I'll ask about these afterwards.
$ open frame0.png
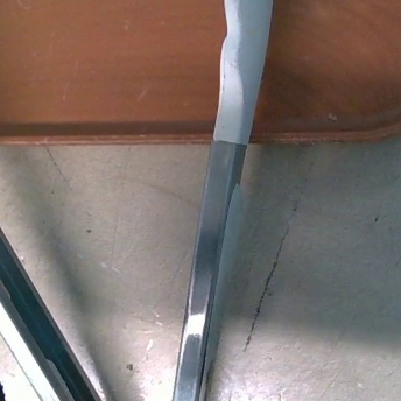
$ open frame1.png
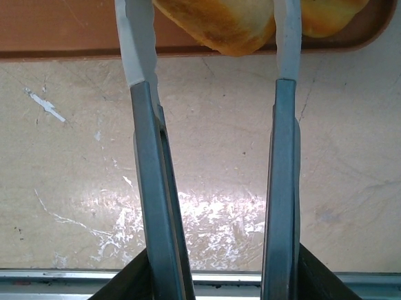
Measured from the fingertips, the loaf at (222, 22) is 0.14 m away.
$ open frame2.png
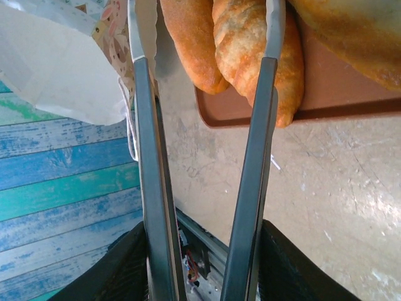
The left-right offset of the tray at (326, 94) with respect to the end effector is 0.09 m to the right.
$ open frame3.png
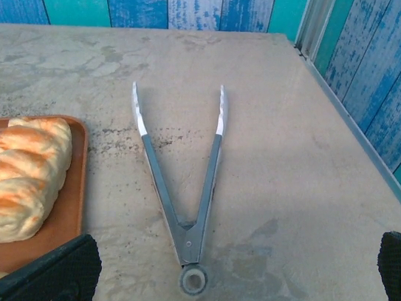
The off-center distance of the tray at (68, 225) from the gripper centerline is 0.14 m to the left.
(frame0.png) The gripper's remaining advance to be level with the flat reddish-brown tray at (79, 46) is 0.10 m.
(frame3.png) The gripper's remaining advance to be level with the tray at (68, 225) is 0.11 m.
